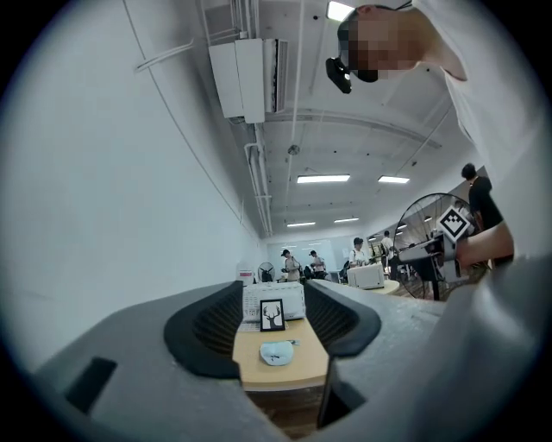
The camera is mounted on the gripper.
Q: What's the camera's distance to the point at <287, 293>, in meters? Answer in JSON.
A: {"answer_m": 0.853}
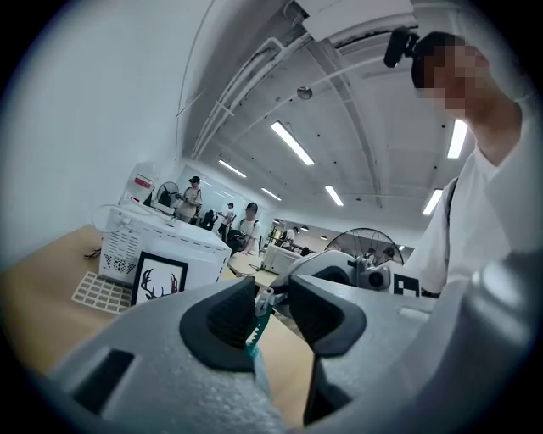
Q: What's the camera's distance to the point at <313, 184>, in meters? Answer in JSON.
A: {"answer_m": 5.090}
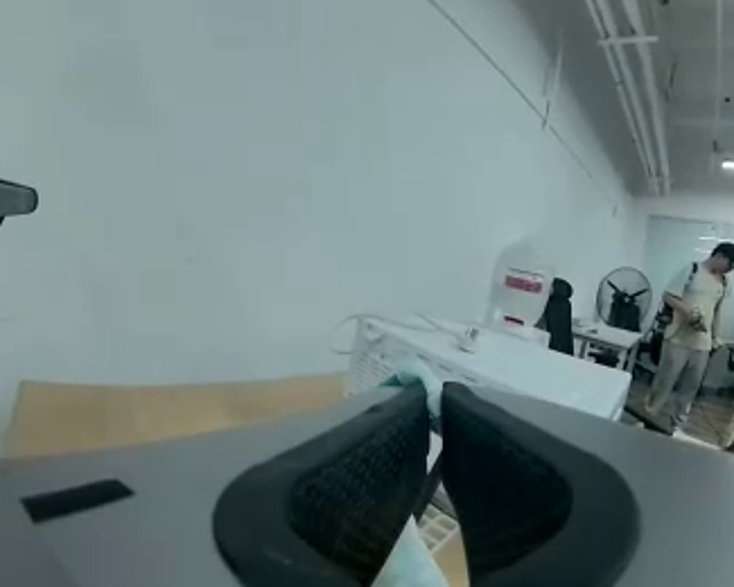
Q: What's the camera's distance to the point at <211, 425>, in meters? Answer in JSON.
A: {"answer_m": 0.664}
